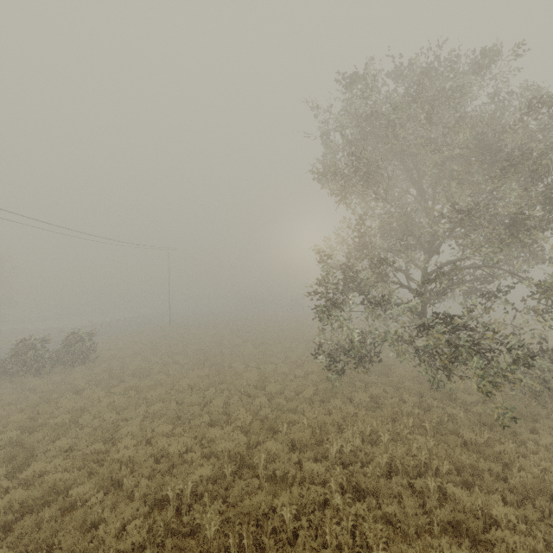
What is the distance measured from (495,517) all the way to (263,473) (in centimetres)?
528

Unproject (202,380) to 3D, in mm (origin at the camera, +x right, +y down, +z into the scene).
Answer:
(-4233, 5966, 15844)

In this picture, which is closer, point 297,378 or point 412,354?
point 412,354

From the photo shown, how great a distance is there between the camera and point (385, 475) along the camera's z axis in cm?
774

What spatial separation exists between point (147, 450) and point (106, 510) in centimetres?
239

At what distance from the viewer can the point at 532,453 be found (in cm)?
835

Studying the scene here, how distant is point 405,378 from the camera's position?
1388cm

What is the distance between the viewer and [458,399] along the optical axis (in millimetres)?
11539

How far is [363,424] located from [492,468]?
11.7 feet

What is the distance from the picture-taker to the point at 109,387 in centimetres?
1602

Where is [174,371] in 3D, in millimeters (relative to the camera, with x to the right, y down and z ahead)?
(-6631, 6127, 17906)

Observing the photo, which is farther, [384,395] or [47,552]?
[384,395]

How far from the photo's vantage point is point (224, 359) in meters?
19.2

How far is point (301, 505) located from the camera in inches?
251

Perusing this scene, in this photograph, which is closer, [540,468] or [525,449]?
[540,468]

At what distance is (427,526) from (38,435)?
43.0ft

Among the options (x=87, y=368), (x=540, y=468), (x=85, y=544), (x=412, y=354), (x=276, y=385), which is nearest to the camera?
(x=85, y=544)

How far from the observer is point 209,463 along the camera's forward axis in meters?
7.88

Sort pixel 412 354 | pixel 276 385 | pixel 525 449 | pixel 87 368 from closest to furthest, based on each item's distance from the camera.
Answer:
pixel 525 449
pixel 412 354
pixel 276 385
pixel 87 368

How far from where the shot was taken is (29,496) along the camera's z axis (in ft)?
22.7

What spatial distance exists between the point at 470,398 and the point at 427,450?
16.2 feet

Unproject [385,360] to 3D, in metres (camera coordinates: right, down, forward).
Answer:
(6.76, 5.21, 17.09)
